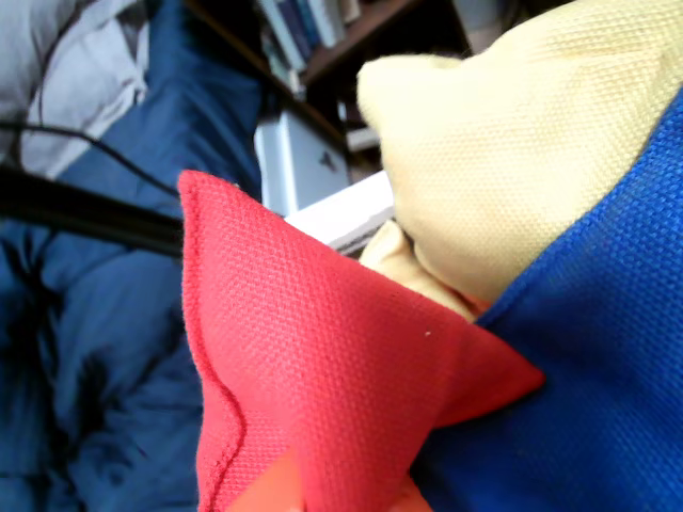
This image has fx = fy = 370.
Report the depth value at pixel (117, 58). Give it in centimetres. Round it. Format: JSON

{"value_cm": 45}

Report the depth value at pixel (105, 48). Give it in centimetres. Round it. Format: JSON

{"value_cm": 46}

